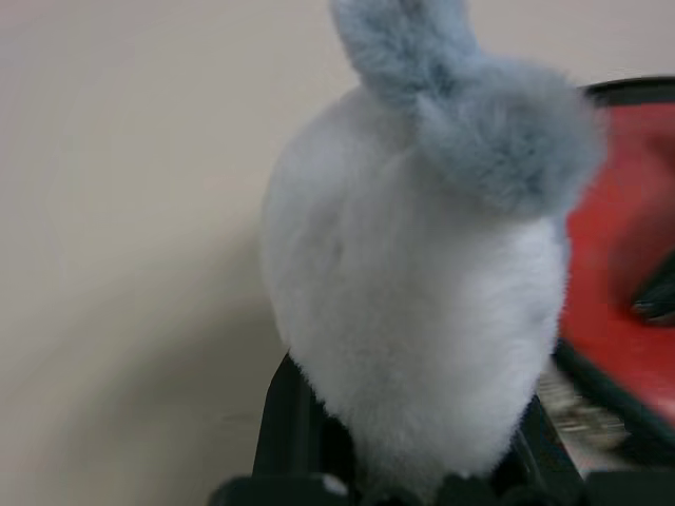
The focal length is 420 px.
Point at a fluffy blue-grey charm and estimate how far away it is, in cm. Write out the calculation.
Position in the image: (423, 275)
Edges: (355, 440), (480, 47)
Apparent span = √((480 − 355)² + (440 − 47)²) = 412 px
Physical span ≈ 5.9 cm
Depth = focal length × physical span ÷ apparent span = 420 × 5.9 ÷ 412 = 6.0 cm
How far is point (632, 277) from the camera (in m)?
0.131
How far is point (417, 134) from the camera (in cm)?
5.6
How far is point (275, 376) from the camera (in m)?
0.074
